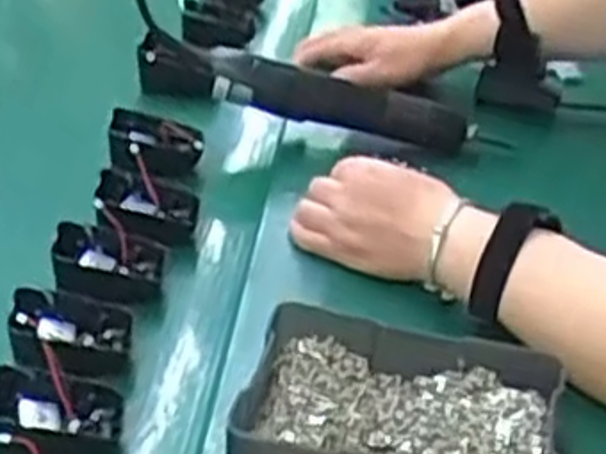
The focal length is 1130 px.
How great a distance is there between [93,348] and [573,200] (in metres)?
0.428

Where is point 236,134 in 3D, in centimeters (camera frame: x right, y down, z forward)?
(-5.3, -7.3, 92.1)

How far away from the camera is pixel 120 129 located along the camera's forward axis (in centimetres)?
83.2

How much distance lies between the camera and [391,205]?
70.2 cm

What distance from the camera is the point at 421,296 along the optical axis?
2.297ft

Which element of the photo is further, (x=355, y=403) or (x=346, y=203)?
(x=346, y=203)

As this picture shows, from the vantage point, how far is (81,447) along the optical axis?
560mm

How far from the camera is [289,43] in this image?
104.7cm

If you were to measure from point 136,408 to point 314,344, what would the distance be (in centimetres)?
10.3

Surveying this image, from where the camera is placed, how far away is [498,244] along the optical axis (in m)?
0.677

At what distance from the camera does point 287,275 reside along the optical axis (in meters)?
0.727

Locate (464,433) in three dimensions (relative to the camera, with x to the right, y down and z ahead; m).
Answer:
(0.084, 0.107, 0.573)

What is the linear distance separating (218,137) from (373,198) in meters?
0.265

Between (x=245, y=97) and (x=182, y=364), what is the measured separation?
277 millimetres

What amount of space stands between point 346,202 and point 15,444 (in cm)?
27.6

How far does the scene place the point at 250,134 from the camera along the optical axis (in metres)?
0.912

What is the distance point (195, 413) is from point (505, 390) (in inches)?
6.67

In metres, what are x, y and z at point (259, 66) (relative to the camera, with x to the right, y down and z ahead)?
(-0.031, -0.117, 0.853)

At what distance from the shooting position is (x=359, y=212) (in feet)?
2.355
